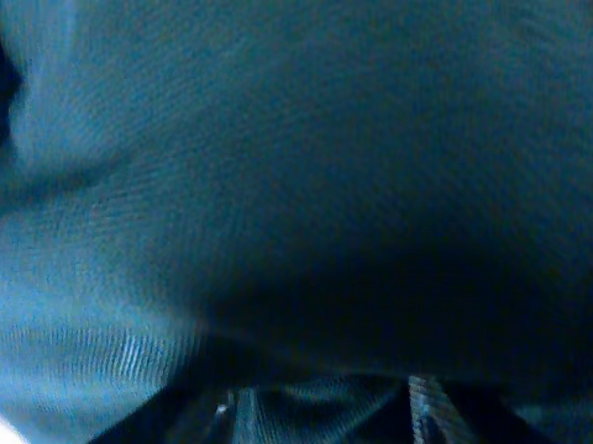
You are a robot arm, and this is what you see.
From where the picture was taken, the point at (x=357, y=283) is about 81 millimetres away.
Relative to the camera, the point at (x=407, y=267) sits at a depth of 79 millimetres.
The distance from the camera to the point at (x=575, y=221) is 75 millimetres.
